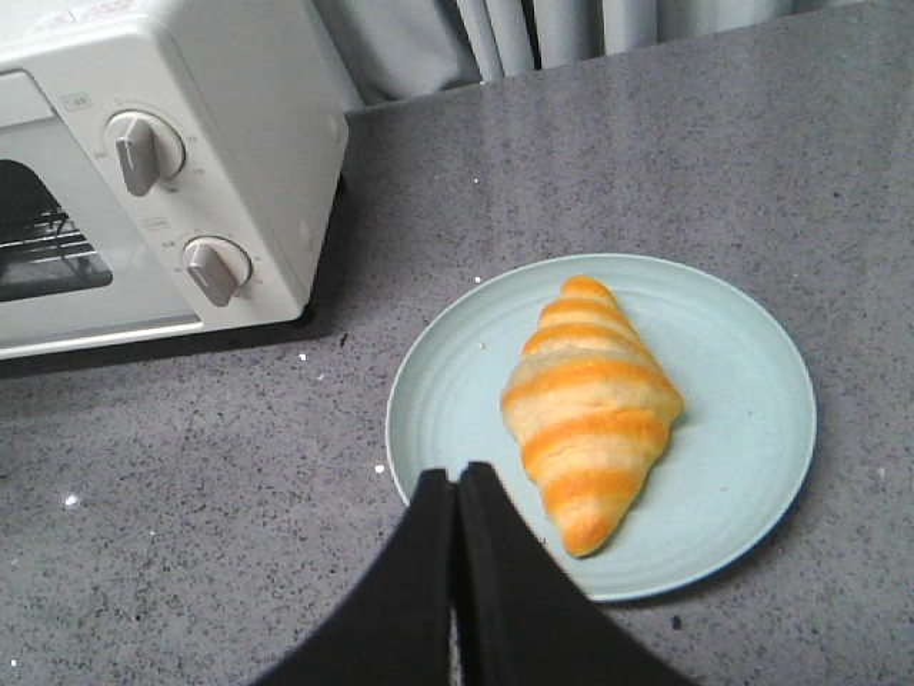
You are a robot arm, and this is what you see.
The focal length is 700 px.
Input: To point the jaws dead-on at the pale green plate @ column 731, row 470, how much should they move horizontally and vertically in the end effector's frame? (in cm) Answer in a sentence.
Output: It's 12.4 cm right and 10.1 cm down.
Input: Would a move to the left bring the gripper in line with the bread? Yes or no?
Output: no
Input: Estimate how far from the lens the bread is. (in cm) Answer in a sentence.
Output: I'd estimate 31.0 cm.
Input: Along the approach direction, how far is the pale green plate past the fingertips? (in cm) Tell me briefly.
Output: About 17.5 cm along the axis.
